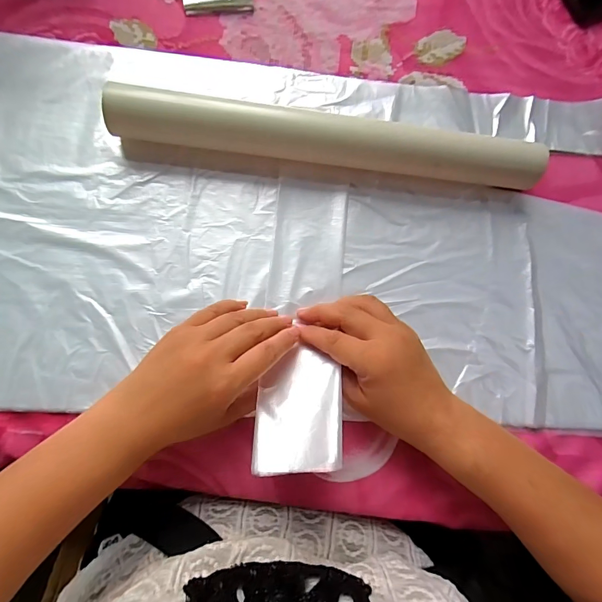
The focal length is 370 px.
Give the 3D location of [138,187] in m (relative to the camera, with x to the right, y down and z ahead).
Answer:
(-0.135, -0.094, 0.309)

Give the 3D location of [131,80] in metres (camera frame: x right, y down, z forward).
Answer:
(-0.141, -0.184, 0.311)

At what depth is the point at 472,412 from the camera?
0.887ft

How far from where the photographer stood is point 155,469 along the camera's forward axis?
29.4 cm

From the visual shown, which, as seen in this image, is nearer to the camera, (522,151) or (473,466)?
(473,466)

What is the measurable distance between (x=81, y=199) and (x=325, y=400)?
0.823ft

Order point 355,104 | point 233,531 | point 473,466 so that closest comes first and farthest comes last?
point 473,466 < point 233,531 < point 355,104

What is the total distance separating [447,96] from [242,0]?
205 mm

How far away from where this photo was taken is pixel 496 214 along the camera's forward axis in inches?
13.34

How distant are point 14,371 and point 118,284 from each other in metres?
0.098

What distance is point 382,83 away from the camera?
343 mm

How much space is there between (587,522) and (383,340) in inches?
6.74

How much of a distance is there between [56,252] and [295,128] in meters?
0.216

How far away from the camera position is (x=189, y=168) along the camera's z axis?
0.314m

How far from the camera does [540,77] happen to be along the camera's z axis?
1.193 ft

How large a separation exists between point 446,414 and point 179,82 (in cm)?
33.7

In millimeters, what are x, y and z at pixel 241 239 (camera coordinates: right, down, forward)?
(-50, -52, 314)

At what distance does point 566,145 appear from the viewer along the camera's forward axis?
0.356 meters

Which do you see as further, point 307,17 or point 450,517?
point 307,17

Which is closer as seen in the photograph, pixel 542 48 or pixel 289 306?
pixel 289 306

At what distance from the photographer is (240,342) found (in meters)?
0.256

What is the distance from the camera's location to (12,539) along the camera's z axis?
205 millimetres

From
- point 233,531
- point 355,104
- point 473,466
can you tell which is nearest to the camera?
point 473,466
